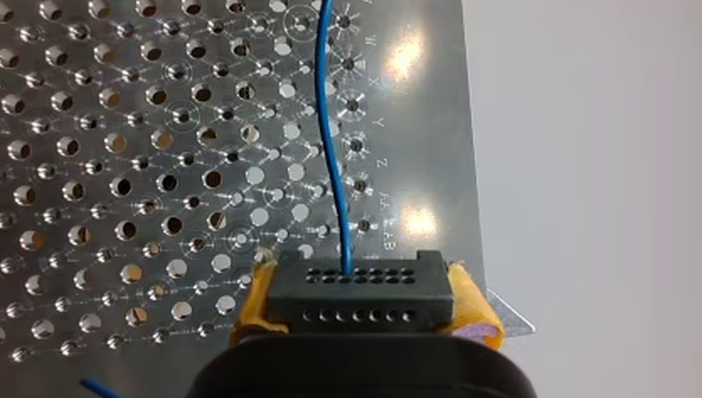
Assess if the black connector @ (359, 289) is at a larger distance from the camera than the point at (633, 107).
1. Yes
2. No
2
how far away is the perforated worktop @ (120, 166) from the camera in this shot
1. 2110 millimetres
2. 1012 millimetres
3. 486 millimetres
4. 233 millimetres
4
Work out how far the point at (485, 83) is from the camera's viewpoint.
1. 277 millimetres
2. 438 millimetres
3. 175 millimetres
1
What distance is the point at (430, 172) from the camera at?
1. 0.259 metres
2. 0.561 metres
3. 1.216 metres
1
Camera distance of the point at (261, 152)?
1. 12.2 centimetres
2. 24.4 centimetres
2
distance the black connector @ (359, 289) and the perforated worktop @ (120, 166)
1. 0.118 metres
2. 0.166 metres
2
